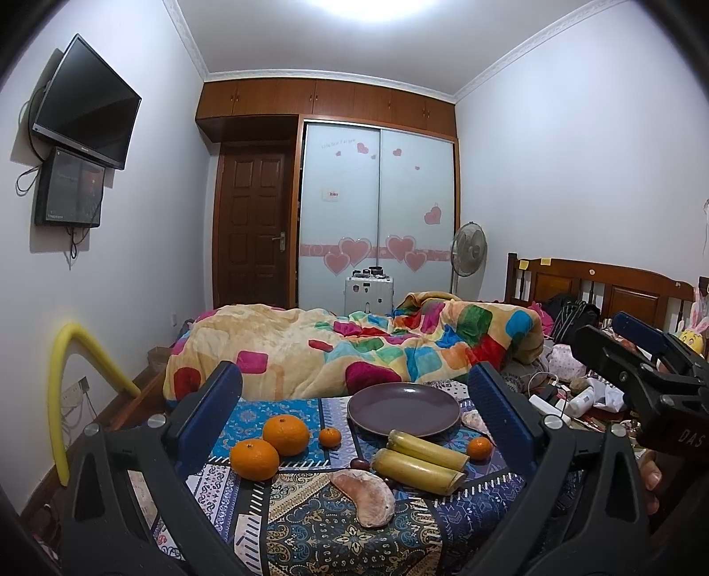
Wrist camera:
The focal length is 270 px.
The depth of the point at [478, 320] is 896 millimetres.
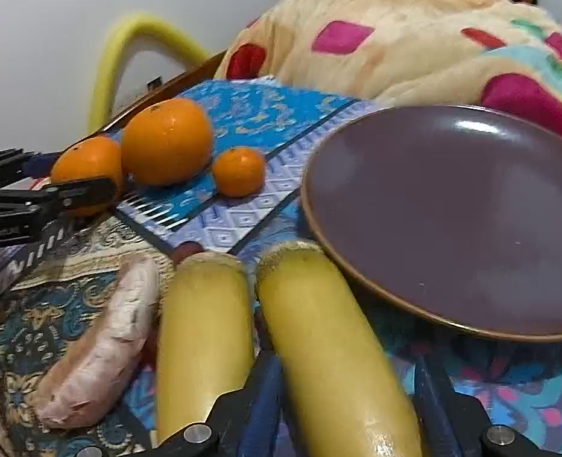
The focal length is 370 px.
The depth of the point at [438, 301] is 135 millimetres.
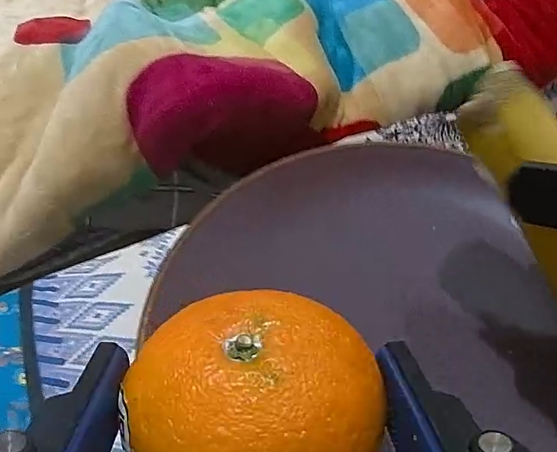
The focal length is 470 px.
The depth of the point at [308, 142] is 400 millimetres.
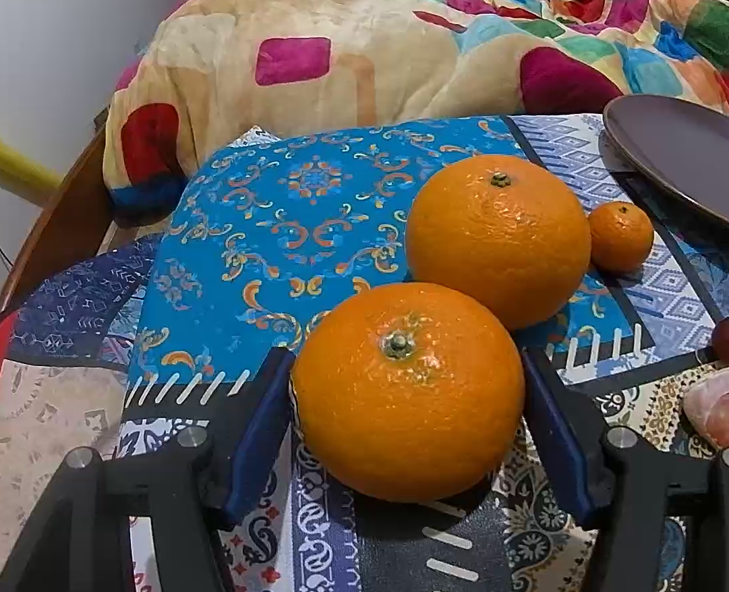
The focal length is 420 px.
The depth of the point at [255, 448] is 86 millimetres.
